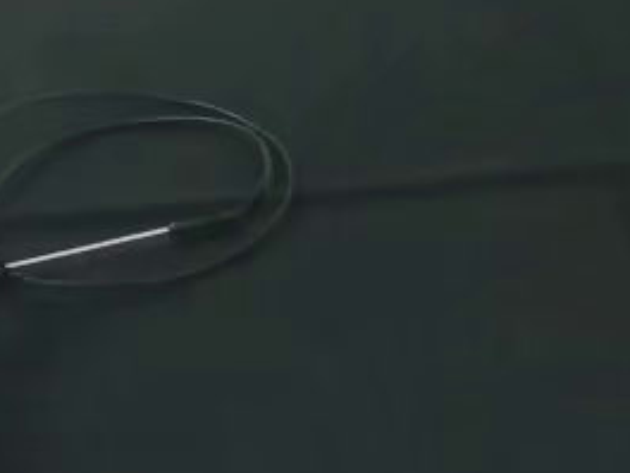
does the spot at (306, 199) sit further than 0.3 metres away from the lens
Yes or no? yes
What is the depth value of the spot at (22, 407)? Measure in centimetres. 66.1 centimetres
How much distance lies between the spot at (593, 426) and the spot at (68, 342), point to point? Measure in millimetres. 247 millimetres
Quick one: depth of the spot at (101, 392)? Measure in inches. 26.2 inches
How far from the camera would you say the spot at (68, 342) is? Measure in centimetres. 69.2 centimetres
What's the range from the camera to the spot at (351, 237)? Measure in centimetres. 73.5 centimetres
